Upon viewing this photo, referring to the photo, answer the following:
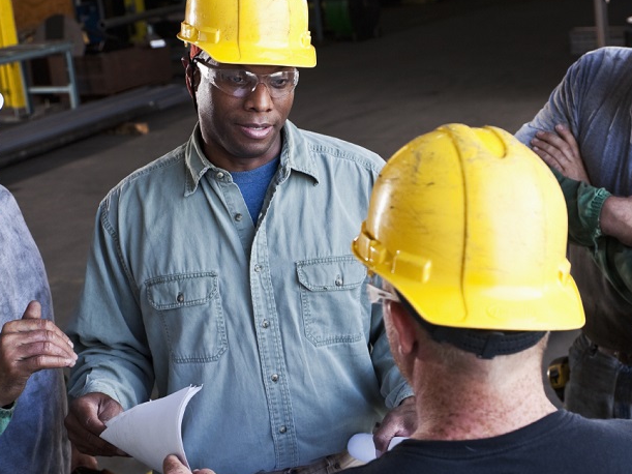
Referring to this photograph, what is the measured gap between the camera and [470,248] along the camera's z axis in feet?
4.91

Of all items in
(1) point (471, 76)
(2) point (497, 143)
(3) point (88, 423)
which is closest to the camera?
(2) point (497, 143)

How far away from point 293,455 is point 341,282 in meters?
0.42

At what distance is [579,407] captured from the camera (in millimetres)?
3111

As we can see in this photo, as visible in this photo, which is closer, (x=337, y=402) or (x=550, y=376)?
(x=337, y=402)

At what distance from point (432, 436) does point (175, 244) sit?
1.09m

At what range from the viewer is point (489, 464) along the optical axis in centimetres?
135

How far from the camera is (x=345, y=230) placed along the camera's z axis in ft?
7.86

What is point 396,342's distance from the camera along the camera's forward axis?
156 cm

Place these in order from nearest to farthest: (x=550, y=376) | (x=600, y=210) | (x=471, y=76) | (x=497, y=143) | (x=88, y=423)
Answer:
(x=497, y=143) → (x=88, y=423) → (x=600, y=210) → (x=550, y=376) → (x=471, y=76)

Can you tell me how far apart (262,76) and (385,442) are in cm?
87

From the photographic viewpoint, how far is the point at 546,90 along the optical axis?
11089 millimetres

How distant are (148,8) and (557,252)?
1591 cm

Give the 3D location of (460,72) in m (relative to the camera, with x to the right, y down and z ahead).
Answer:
(1.82, -2.06, 12.65)

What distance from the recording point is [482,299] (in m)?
1.48

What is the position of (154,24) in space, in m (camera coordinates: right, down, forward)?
(-2.32, -3.07, 14.87)

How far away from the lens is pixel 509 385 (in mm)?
1429

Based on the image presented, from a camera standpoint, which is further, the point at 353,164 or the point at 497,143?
the point at 353,164

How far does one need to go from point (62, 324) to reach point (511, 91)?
659cm

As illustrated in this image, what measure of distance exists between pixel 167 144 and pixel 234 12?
8237 mm

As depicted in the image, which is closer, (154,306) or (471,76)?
(154,306)

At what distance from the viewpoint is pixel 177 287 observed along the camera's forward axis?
2.36m

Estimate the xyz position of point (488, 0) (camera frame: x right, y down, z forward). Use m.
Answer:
(3.33, -4.56, 19.39)
